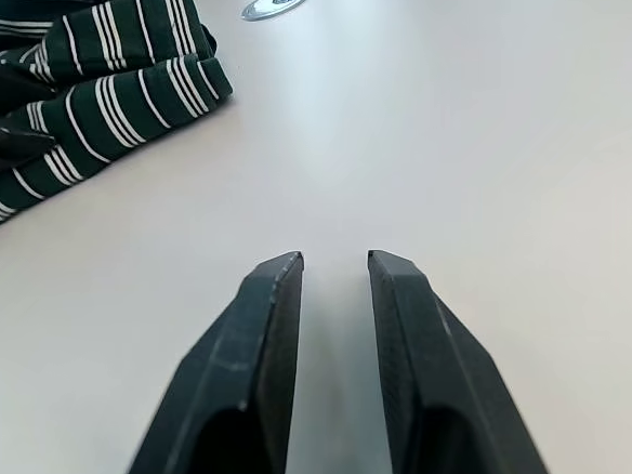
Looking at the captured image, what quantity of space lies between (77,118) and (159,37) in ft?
0.228

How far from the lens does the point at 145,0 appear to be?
0.209 meters

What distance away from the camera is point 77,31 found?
206 millimetres

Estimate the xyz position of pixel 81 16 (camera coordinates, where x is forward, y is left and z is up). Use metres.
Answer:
(0.206, 0.139, 0.131)

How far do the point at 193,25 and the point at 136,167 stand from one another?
0.312ft

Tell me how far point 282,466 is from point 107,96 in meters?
0.219

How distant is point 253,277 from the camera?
7.5 centimetres

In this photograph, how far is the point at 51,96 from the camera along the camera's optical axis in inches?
8.21

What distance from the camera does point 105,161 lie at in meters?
0.217

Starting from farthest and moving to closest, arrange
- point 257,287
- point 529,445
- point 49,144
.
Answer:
point 49,144 → point 257,287 → point 529,445

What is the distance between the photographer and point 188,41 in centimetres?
21.5

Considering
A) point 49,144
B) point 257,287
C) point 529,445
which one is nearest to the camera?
point 529,445

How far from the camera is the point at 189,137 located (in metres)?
0.217

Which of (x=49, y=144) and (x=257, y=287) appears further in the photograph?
(x=49, y=144)

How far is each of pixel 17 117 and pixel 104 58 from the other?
0.198ft

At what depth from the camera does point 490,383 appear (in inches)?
2.17

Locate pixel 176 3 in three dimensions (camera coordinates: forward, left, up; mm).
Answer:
(213, 85, 143)

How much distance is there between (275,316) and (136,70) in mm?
207

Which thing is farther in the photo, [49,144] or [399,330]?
[49,144]

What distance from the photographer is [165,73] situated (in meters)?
0.202

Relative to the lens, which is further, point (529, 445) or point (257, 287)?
point (257, 287)

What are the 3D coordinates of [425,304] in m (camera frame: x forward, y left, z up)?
(0.066, -0.022, -0.014)
